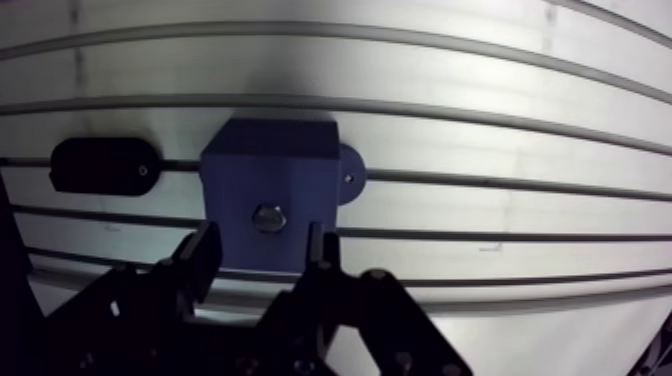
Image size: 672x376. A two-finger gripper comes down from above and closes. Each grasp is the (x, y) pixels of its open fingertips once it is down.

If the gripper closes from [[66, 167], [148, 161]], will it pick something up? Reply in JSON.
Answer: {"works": false, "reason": "too_narrow"}

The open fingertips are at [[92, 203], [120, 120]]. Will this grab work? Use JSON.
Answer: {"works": false, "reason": "slips"}

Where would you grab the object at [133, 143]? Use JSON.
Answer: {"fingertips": [[98, 125], [111, 201]]}

